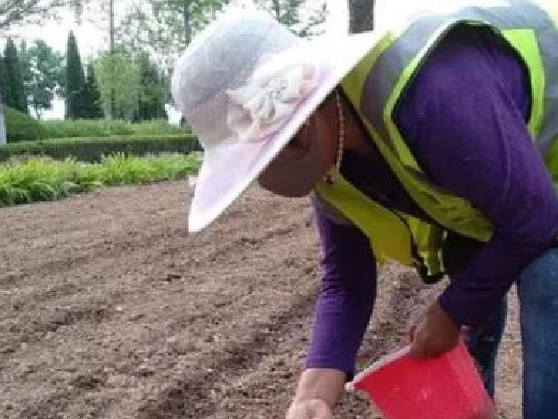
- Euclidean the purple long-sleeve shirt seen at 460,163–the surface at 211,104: 0.37 meters.
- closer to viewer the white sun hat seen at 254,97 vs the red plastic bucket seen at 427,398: The white sun hat.
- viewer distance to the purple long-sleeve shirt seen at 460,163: 1.70 meters.
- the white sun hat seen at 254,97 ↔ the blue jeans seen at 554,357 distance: 0.62 meters.
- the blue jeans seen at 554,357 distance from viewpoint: 1.88 meters.
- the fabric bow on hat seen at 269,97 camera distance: 1.68 meters.
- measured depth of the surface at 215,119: 1.79 meters.
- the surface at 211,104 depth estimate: 1.77 meters.
